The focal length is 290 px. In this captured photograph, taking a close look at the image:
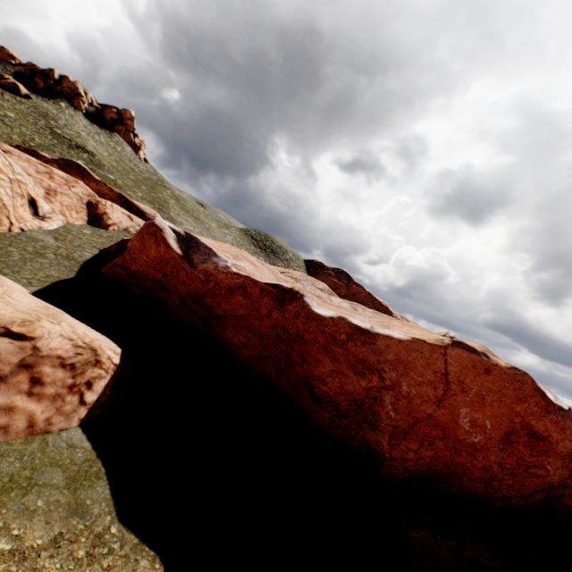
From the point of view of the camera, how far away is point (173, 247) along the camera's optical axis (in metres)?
18.2

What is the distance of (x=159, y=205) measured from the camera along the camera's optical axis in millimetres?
45094

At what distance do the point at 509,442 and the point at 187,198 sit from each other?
216ft

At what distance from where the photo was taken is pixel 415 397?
14234 millimetres

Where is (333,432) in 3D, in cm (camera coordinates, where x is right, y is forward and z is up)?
(275, 1644, -840)

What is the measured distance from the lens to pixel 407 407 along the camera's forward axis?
14320 millimetres

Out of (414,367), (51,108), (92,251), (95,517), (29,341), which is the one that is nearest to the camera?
(95,517)

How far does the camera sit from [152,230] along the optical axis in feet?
60.4

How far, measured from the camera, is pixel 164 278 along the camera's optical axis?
62.6ft

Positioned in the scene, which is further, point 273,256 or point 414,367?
point 273,256

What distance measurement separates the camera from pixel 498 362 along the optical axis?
587 inches

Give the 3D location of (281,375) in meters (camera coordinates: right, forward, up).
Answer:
(-0.30, 17.58, -5.52)

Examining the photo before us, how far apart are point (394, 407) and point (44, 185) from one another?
31809 millimetres

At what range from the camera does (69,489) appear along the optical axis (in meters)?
8.58

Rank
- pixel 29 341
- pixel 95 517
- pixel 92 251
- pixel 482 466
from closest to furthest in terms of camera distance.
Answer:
1. pixel 95 517
2. pixel 29 341
3. pixel 482 466
4. pixel 92 251

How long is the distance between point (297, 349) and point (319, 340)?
174cm

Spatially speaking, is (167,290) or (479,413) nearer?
(479,413)

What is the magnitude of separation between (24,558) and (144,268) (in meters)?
15.1

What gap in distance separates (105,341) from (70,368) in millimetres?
2014

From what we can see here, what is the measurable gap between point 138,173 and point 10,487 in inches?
2279

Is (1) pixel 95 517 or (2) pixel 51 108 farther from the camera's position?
(2) pixel 51 108

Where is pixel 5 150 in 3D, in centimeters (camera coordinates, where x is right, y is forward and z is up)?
(-2417, 2467, 1168)

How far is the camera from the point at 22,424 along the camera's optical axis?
9.25m
